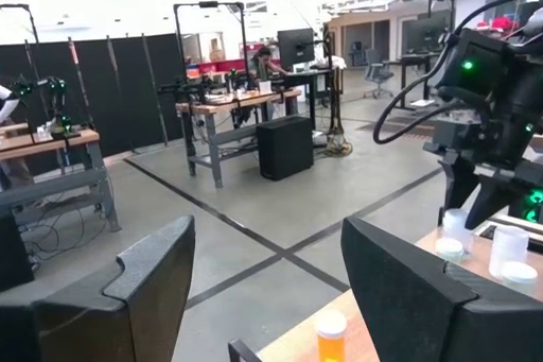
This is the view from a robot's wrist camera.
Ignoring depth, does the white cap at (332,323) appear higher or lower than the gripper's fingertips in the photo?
lower
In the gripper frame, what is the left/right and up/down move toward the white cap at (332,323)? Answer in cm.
6.6 to the right, 16.6 down
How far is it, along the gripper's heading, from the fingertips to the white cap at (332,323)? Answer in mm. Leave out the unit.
137
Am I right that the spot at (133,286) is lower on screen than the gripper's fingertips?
yes
